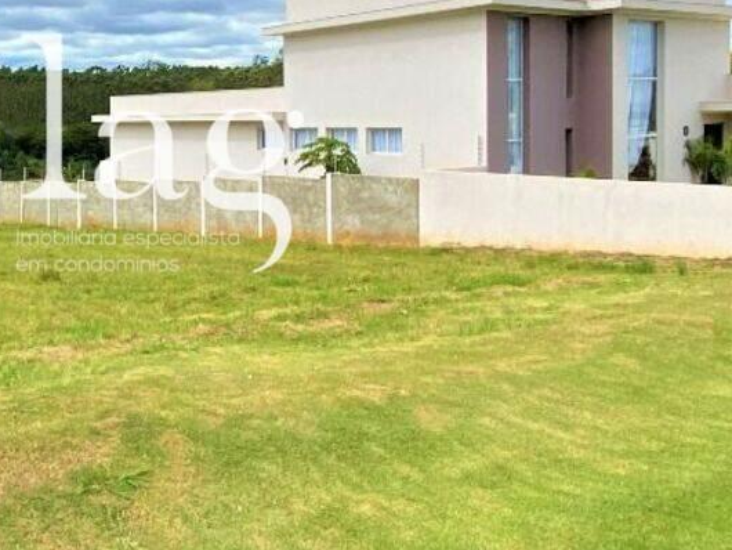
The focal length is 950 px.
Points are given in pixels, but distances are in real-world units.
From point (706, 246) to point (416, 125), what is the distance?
10.3 m

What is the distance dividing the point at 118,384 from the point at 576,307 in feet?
19.6

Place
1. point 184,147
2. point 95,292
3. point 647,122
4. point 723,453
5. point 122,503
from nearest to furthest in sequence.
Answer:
point 122,503, point 723,453, point 95,292, point 647,122, point 184,147

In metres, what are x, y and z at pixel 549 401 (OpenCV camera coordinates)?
(1.05, 0.73, 6.29)

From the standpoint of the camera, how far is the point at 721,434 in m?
6.07

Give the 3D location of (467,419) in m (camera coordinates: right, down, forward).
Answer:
(0.52, 0.78, 5.68)

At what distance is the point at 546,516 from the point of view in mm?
4532

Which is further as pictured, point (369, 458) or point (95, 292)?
point (95, 292)

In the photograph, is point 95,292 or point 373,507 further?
point 95,292

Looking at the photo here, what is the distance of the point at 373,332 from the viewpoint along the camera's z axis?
922 cm

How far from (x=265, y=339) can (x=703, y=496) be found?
452 centimetres

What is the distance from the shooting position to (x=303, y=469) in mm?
4613

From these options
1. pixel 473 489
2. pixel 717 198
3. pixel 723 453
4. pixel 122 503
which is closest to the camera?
pixel 122 503

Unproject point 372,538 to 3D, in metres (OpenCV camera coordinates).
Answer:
(-0.01, 1.04, 4.08)

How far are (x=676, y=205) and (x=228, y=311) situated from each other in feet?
27.3

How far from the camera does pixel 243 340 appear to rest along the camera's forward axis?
8.65 meters

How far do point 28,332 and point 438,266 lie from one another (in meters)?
7.97

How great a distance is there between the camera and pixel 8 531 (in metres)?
3.56

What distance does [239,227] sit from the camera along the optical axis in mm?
20721

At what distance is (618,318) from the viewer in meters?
9.16

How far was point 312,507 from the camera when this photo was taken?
4281mm

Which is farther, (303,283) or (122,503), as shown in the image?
(303,283)

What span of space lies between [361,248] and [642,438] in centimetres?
1293
